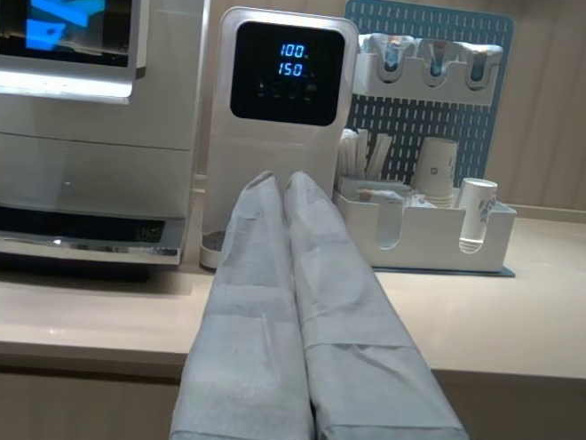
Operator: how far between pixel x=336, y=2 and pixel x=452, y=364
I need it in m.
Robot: 0.789 metres
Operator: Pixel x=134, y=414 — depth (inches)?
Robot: 23.3 inches
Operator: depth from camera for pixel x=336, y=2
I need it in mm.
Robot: 1171 millimetres
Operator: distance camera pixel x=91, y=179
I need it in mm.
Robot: 772 millimetres
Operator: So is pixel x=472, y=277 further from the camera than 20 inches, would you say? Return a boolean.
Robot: True
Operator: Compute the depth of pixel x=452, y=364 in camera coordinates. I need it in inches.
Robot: 25.6 inches
